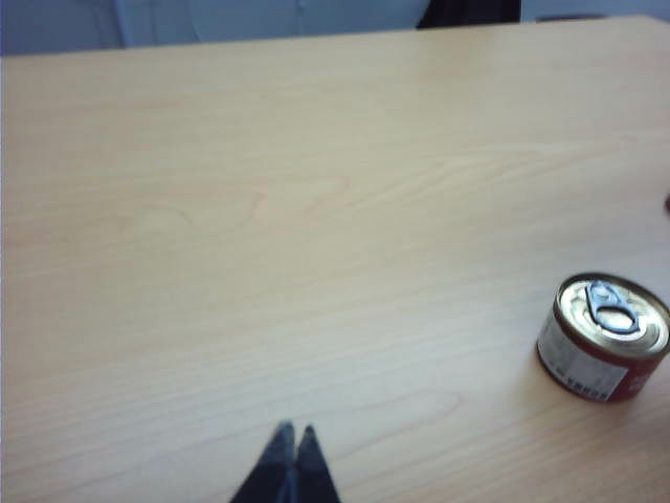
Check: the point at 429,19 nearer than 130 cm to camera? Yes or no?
No.
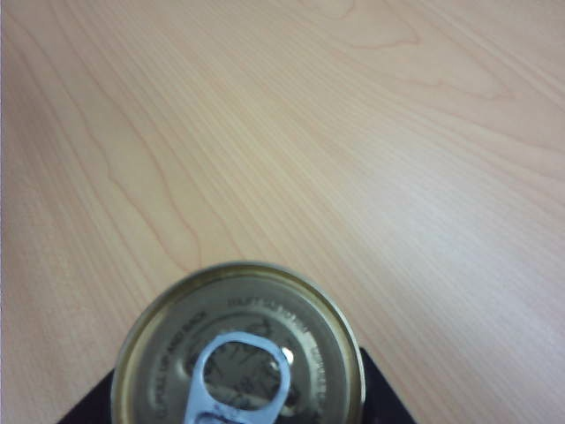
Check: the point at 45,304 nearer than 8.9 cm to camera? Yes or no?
No.
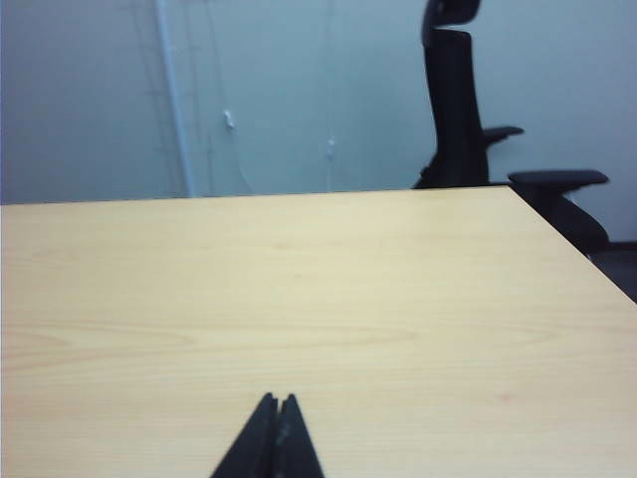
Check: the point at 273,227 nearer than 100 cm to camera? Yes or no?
Yes.
